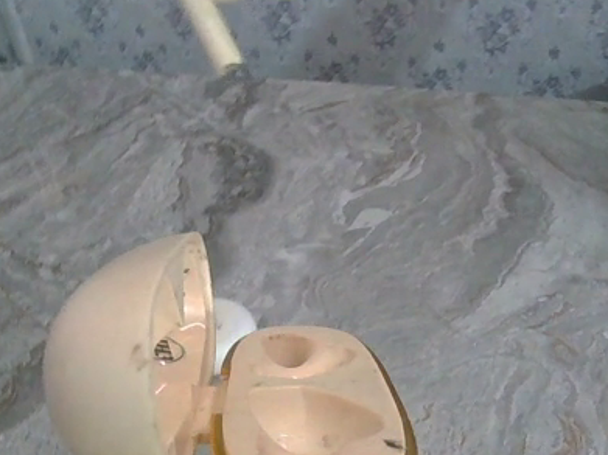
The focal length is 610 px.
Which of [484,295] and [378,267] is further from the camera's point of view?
[378,267]

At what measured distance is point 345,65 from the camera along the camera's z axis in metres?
0.703

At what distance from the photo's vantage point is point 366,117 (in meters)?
0.564

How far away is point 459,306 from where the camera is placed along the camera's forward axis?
359 mm

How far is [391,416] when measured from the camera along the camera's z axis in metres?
0.068

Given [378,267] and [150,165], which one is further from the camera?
[150,165]

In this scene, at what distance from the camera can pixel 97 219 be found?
1.460ft

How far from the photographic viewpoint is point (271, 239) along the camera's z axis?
0.419 m

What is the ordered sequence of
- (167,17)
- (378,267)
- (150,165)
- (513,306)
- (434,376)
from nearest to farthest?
(434,376), (513,306), (378,267), (150,165), (167,17)

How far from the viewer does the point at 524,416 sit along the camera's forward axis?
29.4 cm

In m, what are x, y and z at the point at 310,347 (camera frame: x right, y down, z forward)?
(0.001, 0.018, 0.090)

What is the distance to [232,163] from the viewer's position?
503 millimetres

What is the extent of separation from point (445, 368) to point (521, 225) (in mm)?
147

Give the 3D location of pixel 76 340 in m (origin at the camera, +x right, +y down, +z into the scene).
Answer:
(-0.023, 0.011, 0.059)

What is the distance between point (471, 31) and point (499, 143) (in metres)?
0.185

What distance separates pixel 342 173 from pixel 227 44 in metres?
0.374

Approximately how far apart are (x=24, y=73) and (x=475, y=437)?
61.7 cm

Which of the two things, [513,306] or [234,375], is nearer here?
[234,375]

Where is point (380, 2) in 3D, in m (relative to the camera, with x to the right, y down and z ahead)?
(0.079, -0.232, 0.654)

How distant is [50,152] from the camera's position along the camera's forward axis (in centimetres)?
53.0

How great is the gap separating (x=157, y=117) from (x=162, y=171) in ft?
0.334

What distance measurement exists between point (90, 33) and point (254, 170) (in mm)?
393

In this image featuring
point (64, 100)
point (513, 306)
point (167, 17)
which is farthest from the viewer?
point (167, 17)
